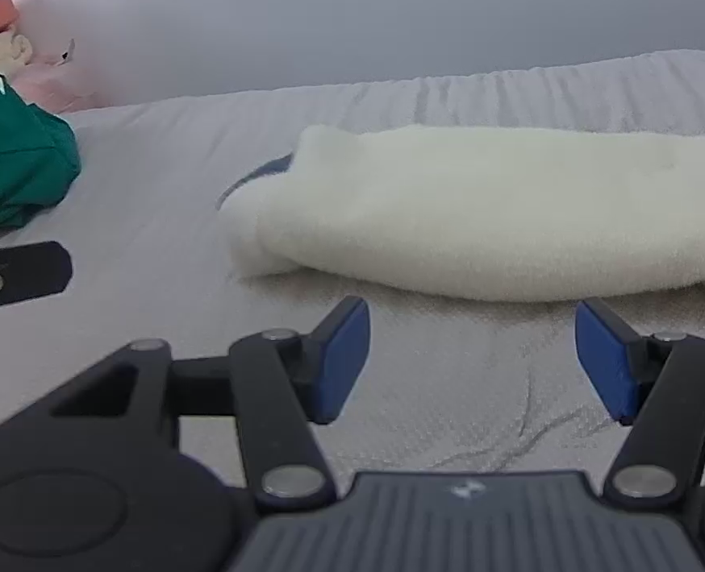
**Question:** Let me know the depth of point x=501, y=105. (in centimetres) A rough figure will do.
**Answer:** 75

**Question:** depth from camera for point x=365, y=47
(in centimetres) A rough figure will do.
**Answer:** 177

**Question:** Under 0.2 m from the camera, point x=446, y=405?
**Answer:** No.

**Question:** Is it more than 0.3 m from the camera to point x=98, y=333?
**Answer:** Yes.

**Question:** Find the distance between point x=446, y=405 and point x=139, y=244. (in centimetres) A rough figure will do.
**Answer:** 43

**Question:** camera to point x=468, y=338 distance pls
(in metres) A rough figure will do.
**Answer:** 0.43

